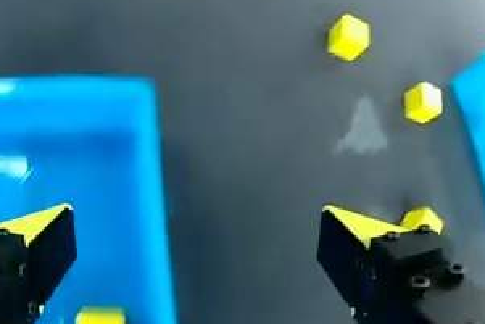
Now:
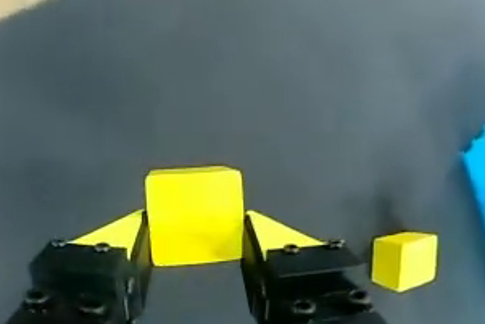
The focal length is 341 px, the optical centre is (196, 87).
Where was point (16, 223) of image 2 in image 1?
[237, 16]
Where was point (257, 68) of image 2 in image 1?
[354, 1]
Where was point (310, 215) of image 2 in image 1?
[376, 67]
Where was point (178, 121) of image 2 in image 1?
[322, 5]
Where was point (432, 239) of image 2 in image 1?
[438, 94]
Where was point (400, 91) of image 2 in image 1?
[418, 40]
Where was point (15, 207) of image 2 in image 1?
[238, 9]
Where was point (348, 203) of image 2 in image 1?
[394, 72]
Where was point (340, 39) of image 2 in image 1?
[391, 7]
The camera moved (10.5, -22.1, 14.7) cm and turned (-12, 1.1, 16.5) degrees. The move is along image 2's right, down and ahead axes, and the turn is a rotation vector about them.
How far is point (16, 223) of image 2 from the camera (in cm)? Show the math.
Same point in image 1: (237, 16)
Lens distortion: too large to triangulate
Depth: about 16.2 cm
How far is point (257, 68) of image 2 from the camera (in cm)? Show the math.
Same point in image 1: (354, 1)
Lens distortion: too large to triangulate
Depth: about 19.9 cm
